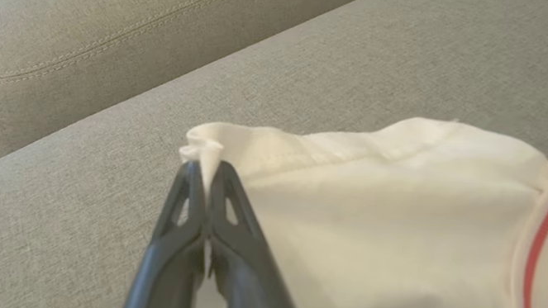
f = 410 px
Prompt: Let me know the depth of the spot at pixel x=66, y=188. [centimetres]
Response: It's roughly 20.5 centimetres from the lens.

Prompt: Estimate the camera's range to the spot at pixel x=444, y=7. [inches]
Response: The camera is 11.4 inches from the spot at pixel x=444, y=7.

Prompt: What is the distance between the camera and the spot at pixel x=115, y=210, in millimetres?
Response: It's 191 millimetres away.

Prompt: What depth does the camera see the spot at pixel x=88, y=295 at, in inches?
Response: 6.4 inches.

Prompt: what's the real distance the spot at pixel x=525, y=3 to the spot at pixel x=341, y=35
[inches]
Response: Estimated: 4.5 inches.

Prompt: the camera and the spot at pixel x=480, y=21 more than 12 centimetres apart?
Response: yes

